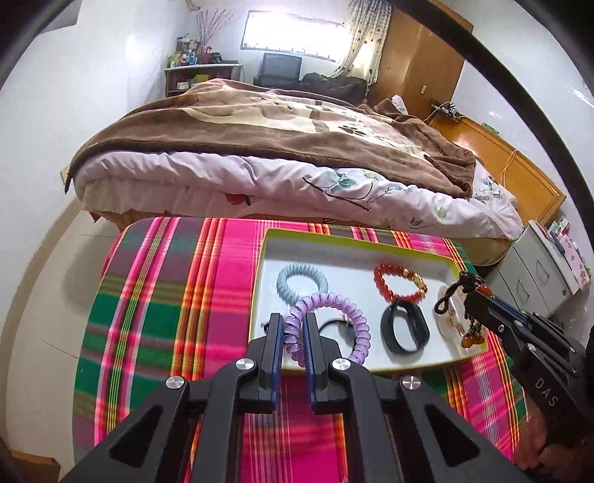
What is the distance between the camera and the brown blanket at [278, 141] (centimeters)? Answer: 62.2 centimeters
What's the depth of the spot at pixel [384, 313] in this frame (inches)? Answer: 9.1 inches
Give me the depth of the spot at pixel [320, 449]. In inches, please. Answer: 5.5 inches
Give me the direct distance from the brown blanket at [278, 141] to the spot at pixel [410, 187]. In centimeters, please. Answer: 41.9 centimeters
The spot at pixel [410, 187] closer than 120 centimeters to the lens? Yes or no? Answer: Yes
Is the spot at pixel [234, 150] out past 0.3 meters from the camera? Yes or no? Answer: Yes
